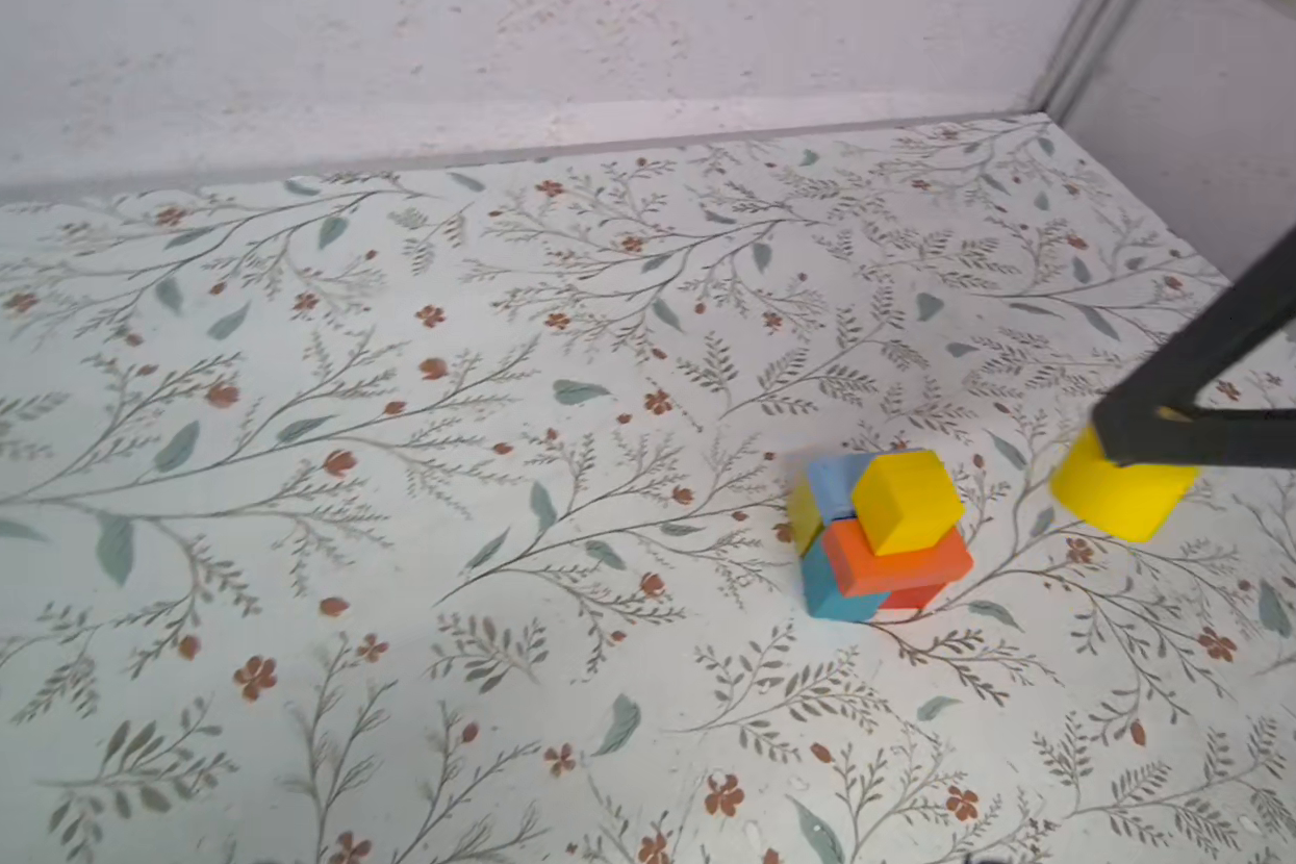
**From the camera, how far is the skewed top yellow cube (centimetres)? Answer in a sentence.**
The estimated depth of the skewed top yellow cube from the camera is 29 centimeters.

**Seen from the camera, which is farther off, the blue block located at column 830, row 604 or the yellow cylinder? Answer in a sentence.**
Looking at the blue block located at column 830, row 604 and the yellow cylinder, the one further back is the blue block.

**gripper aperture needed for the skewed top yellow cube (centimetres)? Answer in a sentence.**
A gripper closing on the skewed top yellow cube needs an opening of about 4 centimeters.

